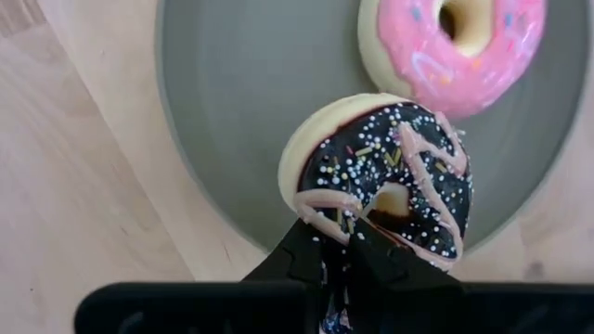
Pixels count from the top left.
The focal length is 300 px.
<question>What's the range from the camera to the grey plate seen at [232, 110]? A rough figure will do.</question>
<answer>Somewhere near 14 cm.</answer>
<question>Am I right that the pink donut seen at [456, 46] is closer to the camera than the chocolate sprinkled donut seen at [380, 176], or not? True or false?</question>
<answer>false</answer>
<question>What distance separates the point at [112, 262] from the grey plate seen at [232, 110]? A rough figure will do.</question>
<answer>10 cm</answer>
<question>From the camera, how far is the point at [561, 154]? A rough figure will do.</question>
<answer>Around 17 cm.</answer>
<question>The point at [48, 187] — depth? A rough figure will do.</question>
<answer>14 cm from the camera.</answer>
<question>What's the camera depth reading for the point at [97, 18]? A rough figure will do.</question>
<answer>The depth is 13 cm.</answer>
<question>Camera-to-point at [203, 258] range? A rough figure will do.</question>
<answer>It's roughly 15 cm from the lens.</answer>
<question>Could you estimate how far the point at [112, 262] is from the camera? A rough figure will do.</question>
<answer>Around 15 cm.</answer>
